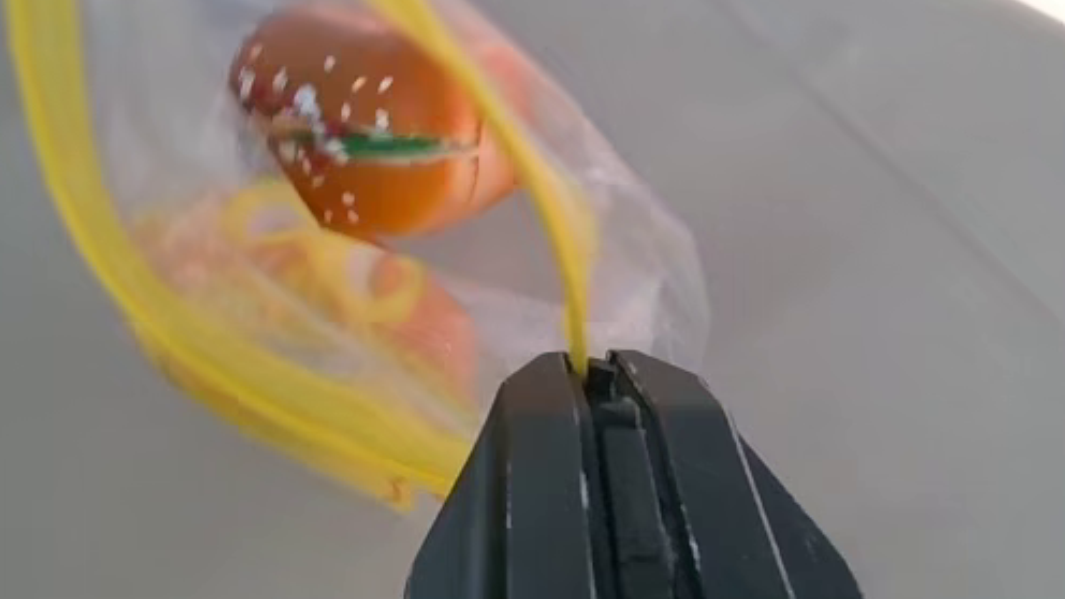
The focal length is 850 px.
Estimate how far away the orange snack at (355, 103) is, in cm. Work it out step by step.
Physical span: about 6.7 cm
Opposite edges: (294, 8), (436, 229)
Span in the image = sqrt((436 - 294)^2 + (229 - 8)^2) = 263 px
Distance from the camera = focal length * physical span / span in the image = 850 * 6.7 / 263 = 21.7 cm
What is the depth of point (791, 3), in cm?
30.1
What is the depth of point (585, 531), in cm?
6.2
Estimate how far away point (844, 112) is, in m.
0.28
